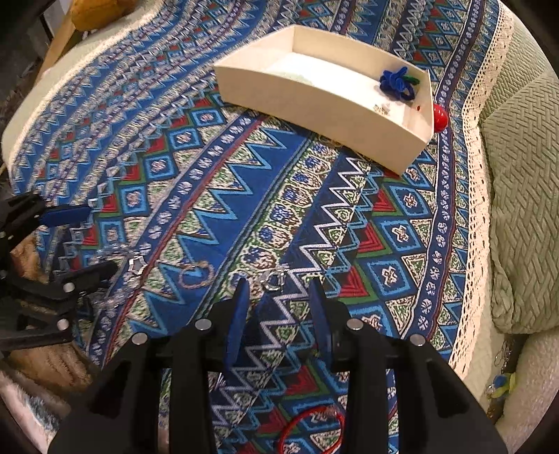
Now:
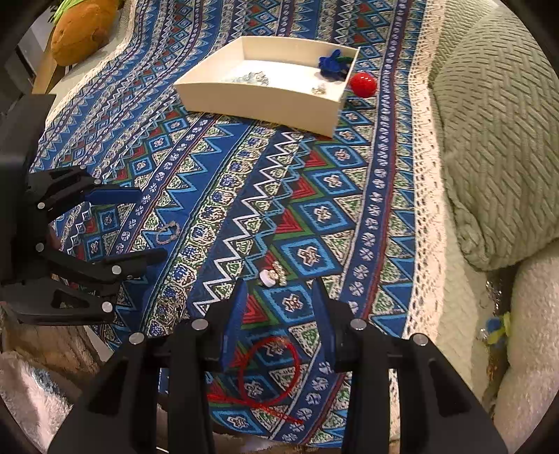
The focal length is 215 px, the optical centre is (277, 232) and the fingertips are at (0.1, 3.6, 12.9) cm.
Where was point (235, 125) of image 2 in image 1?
[287, 134]
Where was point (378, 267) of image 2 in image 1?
[428, 337]
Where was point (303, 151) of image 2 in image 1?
[371, 188]
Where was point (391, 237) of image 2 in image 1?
[444, 303]
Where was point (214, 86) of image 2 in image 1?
[260, 76]
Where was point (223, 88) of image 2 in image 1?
[271, 82]
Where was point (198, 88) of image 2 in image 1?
[241, 75]
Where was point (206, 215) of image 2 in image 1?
[251, 259]
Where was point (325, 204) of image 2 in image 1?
[393, 264]
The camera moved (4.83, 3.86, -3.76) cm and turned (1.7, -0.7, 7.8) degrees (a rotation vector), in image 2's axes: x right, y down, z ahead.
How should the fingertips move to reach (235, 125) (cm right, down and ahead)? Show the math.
Match in image 1: (287, 134)
Lens distortion: too large to triangulate
Estimated depth ≈ 22.0 cm
Right of the camera ≈ -4.8 cm
Down from the camera ≈ -12.1 cm
Offset = (right, down, depth) - fingertips = (-4.8, -12.1, 22.0) - (0.1, 3.6, 12.9) = (-4.9, -15.7, 9.1) cm
Between the fingers? no
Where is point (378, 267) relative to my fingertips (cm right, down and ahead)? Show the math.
Match in image 1: (428, 337)
Lens distortion: too large to triangulate
Estimated depth ≈ 15.2 cm
Right of the camera ≈ 7.8 cm
Down from the camera ≈ 2.8 cm
Offset = (right, down, depth) - fingertips = (7.8, 2.8, 15.2) - (0.1, 3.6, 12.9) = (7.7, -0.8, 2.3) cm
Between the fingers? no
